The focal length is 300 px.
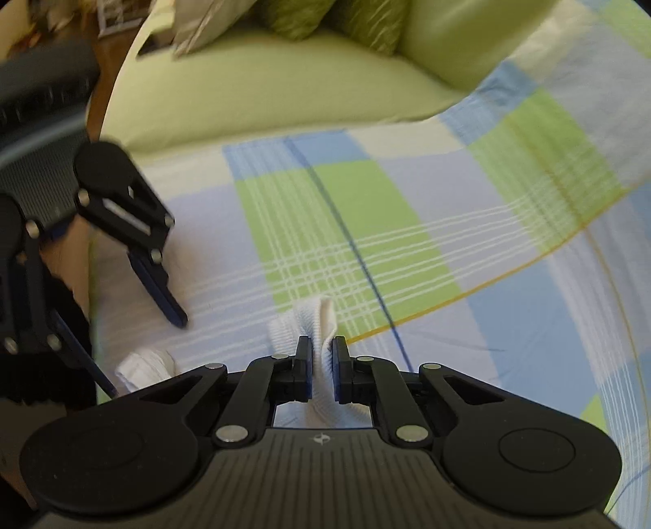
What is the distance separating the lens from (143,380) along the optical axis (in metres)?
0.14

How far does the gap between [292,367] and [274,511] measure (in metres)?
0.07

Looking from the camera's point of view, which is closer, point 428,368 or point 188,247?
point 428,368

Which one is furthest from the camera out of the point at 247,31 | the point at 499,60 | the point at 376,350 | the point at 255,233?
the point at 247,31

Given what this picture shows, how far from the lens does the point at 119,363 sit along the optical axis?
0.16 meters

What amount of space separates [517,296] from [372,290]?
0.479 feet

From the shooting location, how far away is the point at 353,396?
0.313 feet

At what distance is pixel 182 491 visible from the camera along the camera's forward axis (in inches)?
1.39

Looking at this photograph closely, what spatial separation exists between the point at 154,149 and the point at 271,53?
0.29 meters

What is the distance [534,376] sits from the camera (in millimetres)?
200

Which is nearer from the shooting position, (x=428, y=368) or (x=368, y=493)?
(x=368, y=493)

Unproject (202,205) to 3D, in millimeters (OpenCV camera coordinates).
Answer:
(-100, -56, 228)

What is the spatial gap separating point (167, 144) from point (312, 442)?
1.059ft

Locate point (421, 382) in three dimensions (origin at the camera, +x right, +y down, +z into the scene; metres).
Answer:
(0.031, 0.034, 0.086)

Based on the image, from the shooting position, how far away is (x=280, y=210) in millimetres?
236

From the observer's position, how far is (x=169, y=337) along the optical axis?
0.17 metres

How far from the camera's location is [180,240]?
20.9cm

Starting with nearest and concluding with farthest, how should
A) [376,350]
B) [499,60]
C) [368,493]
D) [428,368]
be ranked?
[368,493] → [428,368] → [376,350] → [499,60]

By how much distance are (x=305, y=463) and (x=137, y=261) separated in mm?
170

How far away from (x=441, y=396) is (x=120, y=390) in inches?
7.62

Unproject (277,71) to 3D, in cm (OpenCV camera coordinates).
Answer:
(-6.8, -30.4, 37.0)

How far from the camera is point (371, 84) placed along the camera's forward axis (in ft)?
1.29

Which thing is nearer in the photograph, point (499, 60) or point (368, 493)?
point (368, 493)
